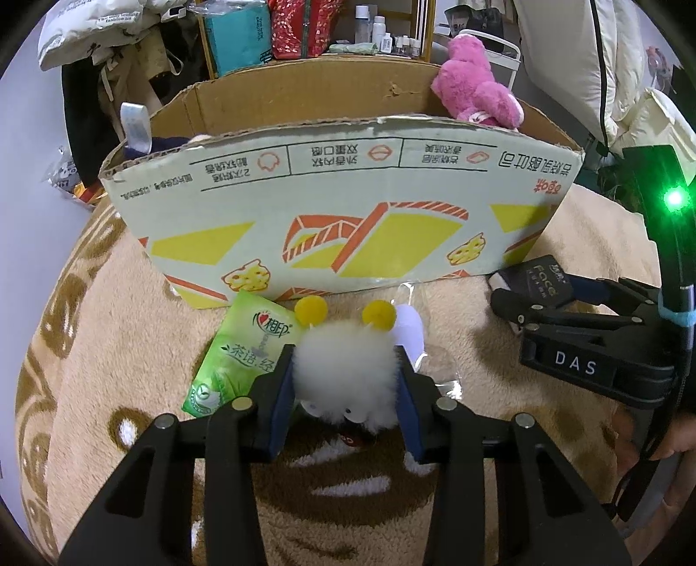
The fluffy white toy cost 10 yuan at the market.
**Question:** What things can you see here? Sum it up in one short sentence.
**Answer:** There is an open printed box, a pink plush toy, a green packet, a fluffy white toy and a black gripper on a patterned blanket.

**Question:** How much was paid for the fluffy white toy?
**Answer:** The fluffy white toy cost 10 yuan.

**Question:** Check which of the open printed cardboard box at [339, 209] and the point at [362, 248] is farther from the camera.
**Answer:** The point at [362, 248].

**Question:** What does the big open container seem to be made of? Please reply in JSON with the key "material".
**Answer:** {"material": "cardboard"}

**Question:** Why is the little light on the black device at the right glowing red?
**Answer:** It's glowing green, not red.

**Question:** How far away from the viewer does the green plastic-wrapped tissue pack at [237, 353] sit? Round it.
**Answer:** 12 cm.

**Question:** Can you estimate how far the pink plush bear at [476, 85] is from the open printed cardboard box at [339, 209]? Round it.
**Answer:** 13 cm.

